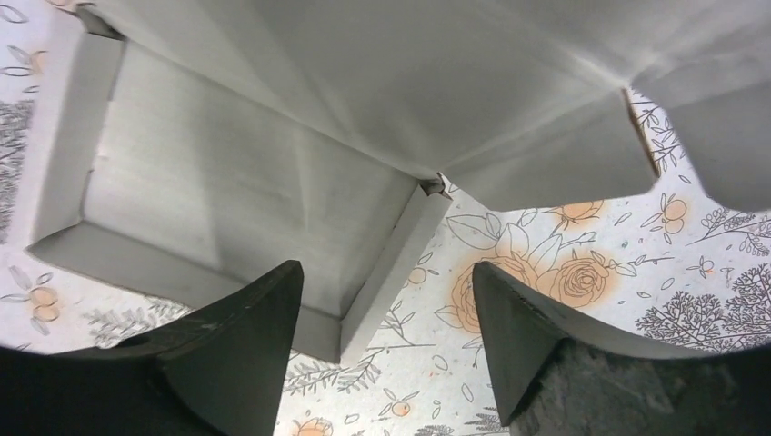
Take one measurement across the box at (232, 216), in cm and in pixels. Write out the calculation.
Real span ≈ 13.0 cm
Opposite edges: (33, 118), (394, 297)
Span in pixels = √((394 − 33)² + (297 − 118)²) = 403 px
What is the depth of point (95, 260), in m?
0.145
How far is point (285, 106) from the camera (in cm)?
14.5
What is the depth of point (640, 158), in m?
0.067
